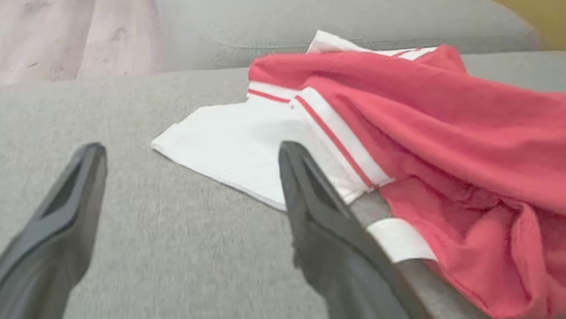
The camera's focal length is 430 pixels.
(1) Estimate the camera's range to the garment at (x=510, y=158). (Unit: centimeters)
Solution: 24.3 cm
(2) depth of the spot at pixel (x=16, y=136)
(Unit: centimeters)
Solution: 29.5 cm
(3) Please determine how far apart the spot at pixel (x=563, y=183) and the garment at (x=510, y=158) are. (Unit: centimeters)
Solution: 2.4 cm
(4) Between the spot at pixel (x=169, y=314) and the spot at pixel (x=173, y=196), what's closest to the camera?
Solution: the spot at pixel (x=169, y=314)
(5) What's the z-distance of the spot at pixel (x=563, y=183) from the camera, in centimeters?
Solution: 23.4 cm
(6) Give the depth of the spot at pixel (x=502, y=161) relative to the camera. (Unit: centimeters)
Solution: 24.4 cm
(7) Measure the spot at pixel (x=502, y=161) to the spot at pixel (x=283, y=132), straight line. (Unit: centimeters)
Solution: 12.4 cm
